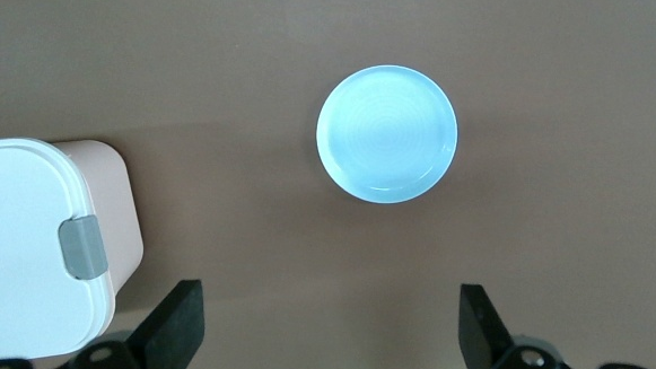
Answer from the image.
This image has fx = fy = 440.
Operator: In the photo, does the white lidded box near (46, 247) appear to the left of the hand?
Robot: Yes.
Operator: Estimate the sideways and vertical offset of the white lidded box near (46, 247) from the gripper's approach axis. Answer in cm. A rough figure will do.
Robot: 31 cm left / 9 cm down.
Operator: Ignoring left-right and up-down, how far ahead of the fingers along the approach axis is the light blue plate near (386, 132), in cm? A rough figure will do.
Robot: 43 cm.
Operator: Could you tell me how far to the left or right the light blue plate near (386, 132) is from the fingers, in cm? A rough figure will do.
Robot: 4 cm right.
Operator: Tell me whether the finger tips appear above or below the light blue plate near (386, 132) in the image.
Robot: Below.
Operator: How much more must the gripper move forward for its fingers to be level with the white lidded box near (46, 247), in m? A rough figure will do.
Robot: 0.27 m.
